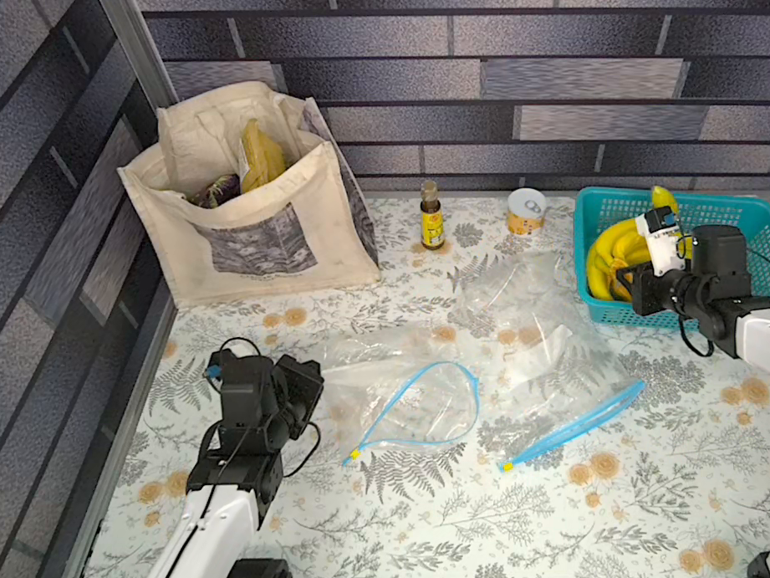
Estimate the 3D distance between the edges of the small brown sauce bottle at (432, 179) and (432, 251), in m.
0.151
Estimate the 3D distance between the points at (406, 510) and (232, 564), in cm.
32.5
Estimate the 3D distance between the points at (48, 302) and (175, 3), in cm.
49.0
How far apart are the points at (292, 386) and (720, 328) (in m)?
0.529
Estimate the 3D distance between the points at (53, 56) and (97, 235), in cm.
25.6
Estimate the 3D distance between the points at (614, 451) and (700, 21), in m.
0.698
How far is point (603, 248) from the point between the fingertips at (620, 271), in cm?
5.2
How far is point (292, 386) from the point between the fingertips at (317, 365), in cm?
10.4
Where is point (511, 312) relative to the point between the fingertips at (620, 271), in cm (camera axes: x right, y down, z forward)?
-16.4, 7.4, 10.0
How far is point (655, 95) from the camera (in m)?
1.105
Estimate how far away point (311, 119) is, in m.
0.968
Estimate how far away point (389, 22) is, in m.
0.987
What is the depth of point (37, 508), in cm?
78.4
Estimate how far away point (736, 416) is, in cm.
93.8
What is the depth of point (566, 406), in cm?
89.0
